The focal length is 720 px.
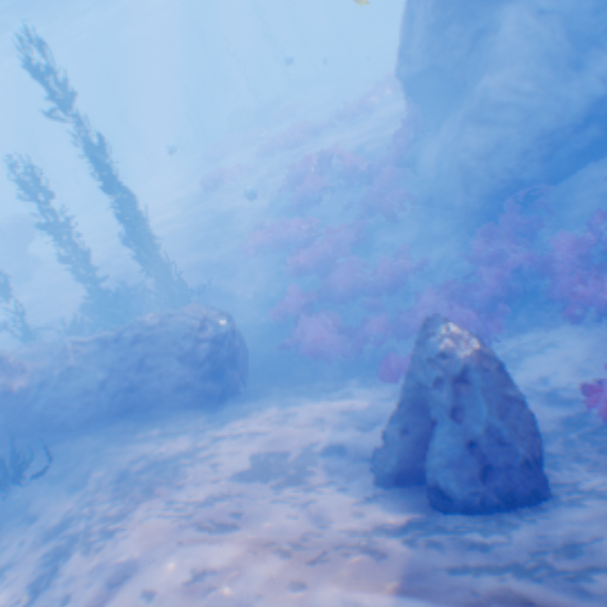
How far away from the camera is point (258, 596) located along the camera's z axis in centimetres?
596

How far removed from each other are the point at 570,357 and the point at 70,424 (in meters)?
9.23

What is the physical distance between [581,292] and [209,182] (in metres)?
20.0

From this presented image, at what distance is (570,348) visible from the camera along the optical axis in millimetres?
12138

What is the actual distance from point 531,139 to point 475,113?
4.73ft

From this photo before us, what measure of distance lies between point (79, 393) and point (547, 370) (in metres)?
8.64

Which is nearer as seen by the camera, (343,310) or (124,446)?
(124,446)

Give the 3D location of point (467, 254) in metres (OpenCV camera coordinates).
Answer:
(3.77, -1.26, 17.05)

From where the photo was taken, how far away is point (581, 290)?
12981mm

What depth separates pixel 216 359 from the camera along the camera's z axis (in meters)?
14.3

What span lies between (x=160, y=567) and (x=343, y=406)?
225 inches

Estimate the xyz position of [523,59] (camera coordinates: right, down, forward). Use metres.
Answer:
(4.96, -5.63, 16.17)

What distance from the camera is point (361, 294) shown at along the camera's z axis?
17863 mm

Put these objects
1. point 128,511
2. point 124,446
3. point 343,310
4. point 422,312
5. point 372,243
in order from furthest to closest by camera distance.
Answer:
point 372,243 > point 343,310 > point 422,312 > point 124,446 > point 128,511

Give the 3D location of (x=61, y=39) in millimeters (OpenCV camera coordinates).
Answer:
(-20525, -22524, 57174)

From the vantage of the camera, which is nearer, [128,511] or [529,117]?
[128,511]

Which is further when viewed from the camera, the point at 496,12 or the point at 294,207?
the point at 294,207

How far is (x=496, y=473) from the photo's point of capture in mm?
7879

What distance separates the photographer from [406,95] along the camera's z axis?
2175cm

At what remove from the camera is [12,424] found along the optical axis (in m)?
14.4

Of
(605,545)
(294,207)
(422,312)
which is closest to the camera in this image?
(605,545)

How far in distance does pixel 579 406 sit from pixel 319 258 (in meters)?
9.59

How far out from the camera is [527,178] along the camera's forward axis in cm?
1621
